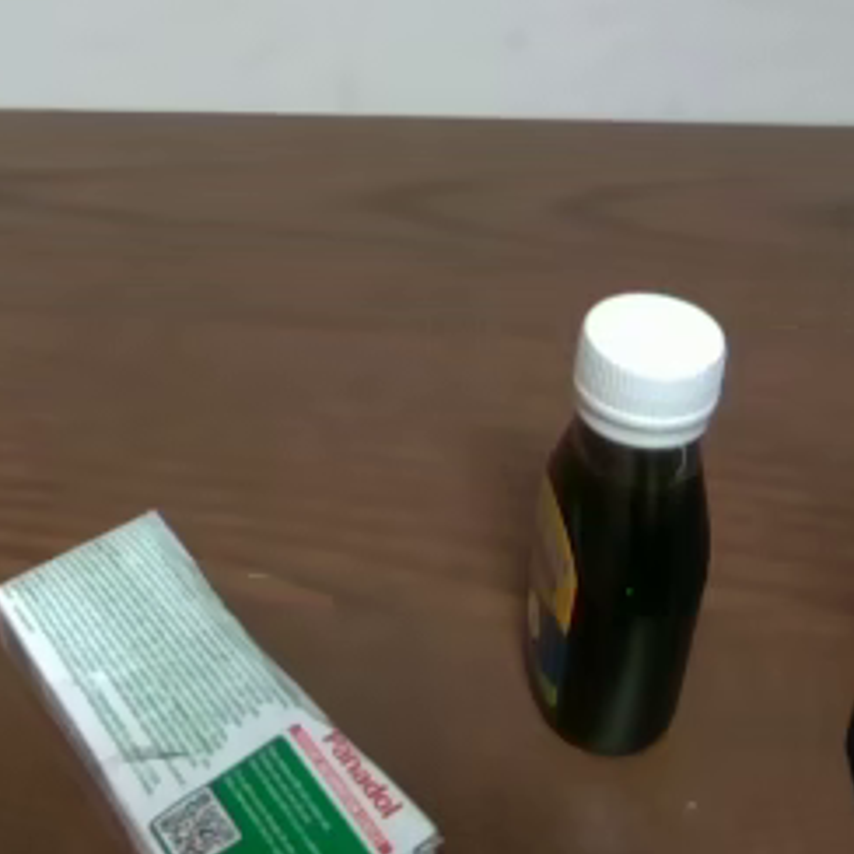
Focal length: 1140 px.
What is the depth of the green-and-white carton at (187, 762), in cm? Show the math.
Real span ≈ 4.6 cm
Edges: (122, 821), (284, 676)
Span in pixels = √((284 − 122)² + (821 − 676)²) = 217 px
Depth = focal length × real span ÷ span in pixels = 1140 × 4.6 ÷ 217 = 24.2 cm
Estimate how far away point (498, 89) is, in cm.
59.0
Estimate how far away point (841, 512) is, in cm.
34.4
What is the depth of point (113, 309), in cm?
45.5
